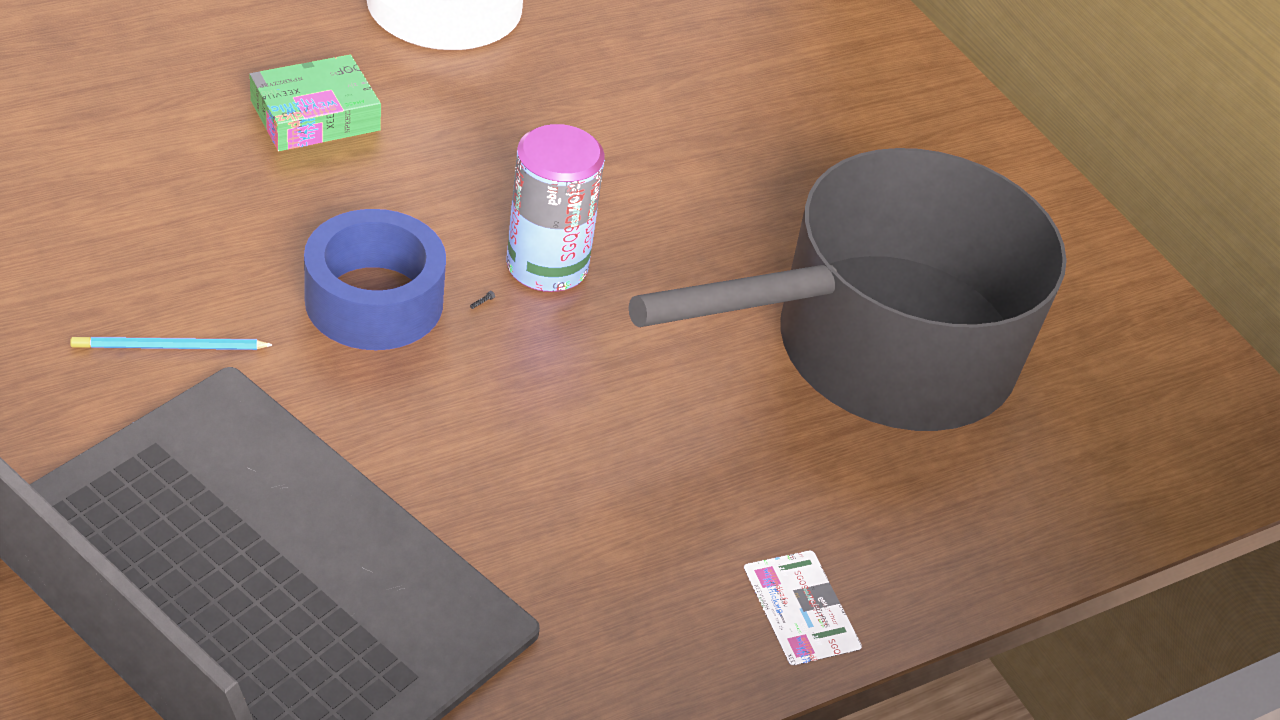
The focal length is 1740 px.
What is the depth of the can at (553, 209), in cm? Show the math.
Real size ≈ 13.1 cm
Edge pixels: (543, 290), (564, 125)
Apparent size = √((564 − 543)² + (290 − 125)²) = 166 px
Distance from the camera = focal length × real size / apparent size = 1740 × 13.1 / 166 = 137.3 cm
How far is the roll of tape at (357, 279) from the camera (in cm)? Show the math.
Real size ≈ 10.3 cm
Edge pixels: (304, 279), (444, 279)
Apparent size = 444 − 304 = 140 px
Distance from the camera = focal length × real size / apparent size = 1740 × 10.3 / 140 = 128.0 cm
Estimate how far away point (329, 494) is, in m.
1.191
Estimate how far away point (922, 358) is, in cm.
126.3
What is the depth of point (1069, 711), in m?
1.894
